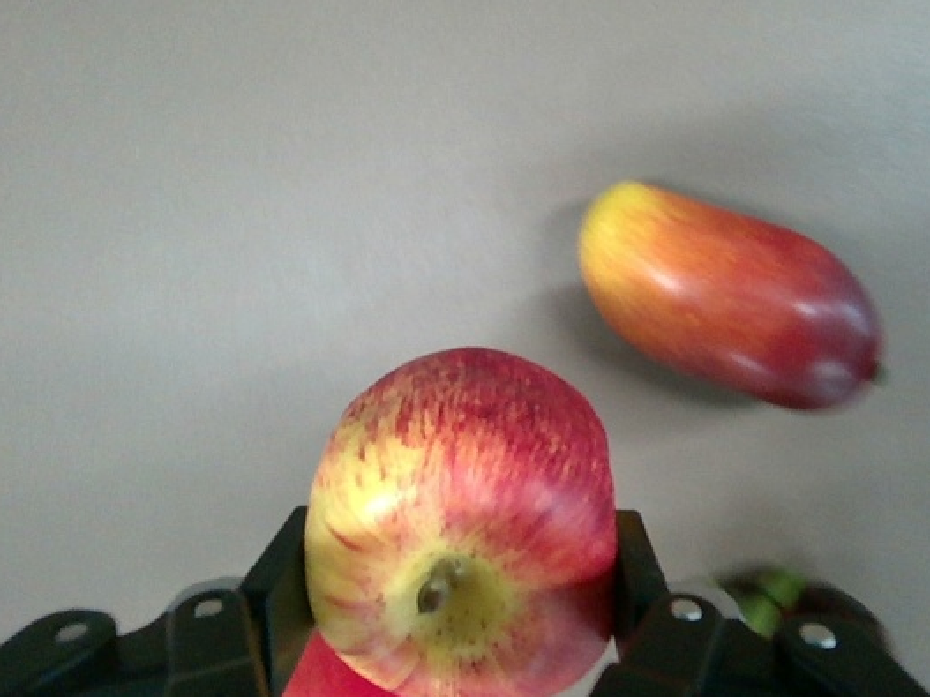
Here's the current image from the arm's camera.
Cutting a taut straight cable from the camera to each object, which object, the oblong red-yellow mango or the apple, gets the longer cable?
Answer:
the oblong red-yellow mango
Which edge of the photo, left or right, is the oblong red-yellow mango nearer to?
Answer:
right
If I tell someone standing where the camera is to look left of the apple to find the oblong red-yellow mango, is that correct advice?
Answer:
no
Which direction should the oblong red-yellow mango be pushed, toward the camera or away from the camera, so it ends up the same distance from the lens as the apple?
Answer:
toward the camera
